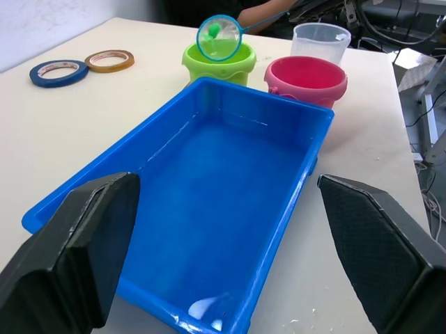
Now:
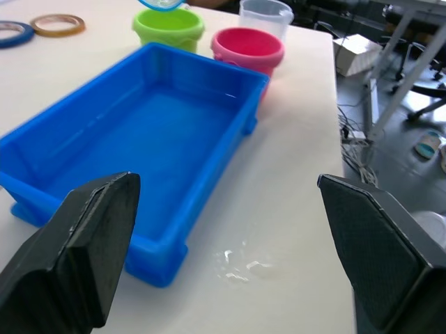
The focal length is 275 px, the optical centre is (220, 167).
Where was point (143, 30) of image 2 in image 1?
[192, 65]
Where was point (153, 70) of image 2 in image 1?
[204, 105]
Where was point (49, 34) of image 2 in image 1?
[101, 70]
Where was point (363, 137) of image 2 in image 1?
[420, 159]
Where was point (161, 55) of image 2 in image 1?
[212, 89]
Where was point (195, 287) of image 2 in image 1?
out of view
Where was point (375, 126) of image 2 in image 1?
[434, 147]
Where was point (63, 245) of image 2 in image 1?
on the gripper
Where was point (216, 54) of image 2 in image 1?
[271, 87]
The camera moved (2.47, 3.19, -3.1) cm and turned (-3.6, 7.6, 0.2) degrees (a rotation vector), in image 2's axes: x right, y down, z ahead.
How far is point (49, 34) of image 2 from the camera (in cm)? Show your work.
Match in image 1: (101, 70)
Lens distortion: small
Corrected for the turn = (101, 70) rotated by (3.6, -7.6, -0.2) degrees = (50, 43)
Disparity in y = 43 - 34 = 9 px, too small to triangulate
Estimated depth ≈ 51.6 cm
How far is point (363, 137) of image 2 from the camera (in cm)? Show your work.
Match in image 1: (420, 159)
Lens distortion: too large to triangulate
Estimated depth ≈ 143.3 cm
